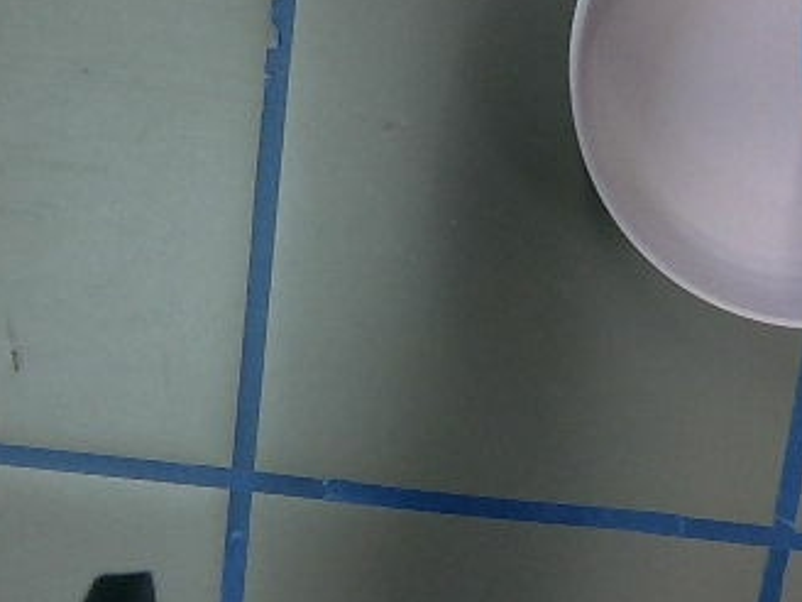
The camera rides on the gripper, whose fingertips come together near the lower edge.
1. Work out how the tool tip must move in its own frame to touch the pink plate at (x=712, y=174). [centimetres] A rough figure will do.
The gripper should go 11 cm to the right, 3 cm up and 31 cm forward.
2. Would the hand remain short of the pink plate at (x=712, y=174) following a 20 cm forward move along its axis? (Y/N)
Y.
